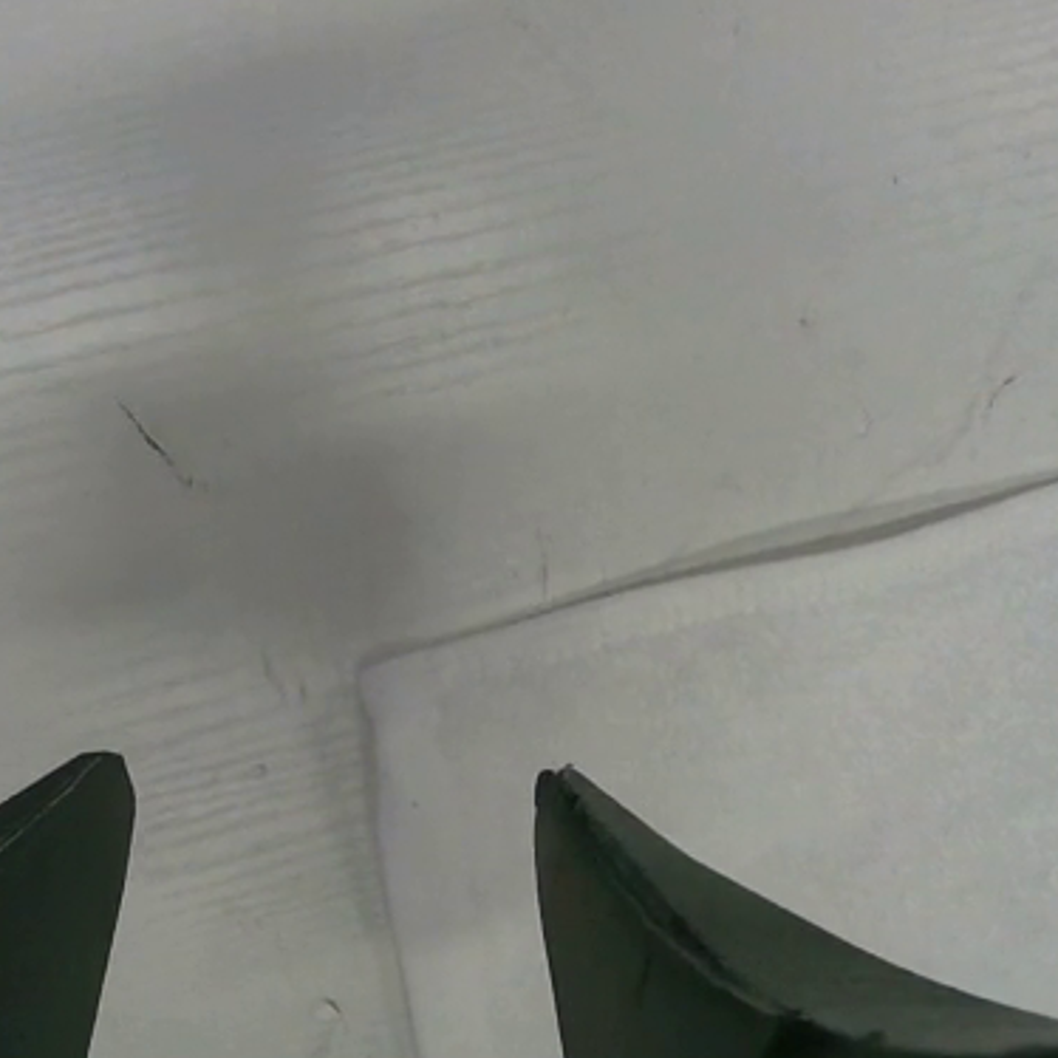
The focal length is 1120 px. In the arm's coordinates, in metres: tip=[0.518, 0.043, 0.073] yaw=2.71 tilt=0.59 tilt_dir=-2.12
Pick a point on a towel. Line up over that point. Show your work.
Towel: at (977, 734)
Going straight down, the gripper lands at: (316, 665)
Error right in the image ≈ 0.130 m
Error up in the image ≈ -0.016 m
Image right, in the arm's axes = (cos(yaw), sin(yaw)) = (cos(2.71), sin(2.71)) = (-0.908, 0.418)
Image up, in the arm's axes = (-sin(yaw), cos(yaw)) = (-0.418, -0.908)
Move = error right * image right + error up * image up = 0.130 * (-0.908, 0.418) + (-0.016) * (-0.418, -0.908) = (-0.111, 0.069) m
Goal = tip + move = (0.518, 0.043) + (-0.111, 0.069) = (0.407, 0.112) m
Length of the move = sqrt((-0.111)^2 + 0.069^2) = 0.131 m
Lined up before moving (within 0.02 m)? 0.131 >= 0.02, so no
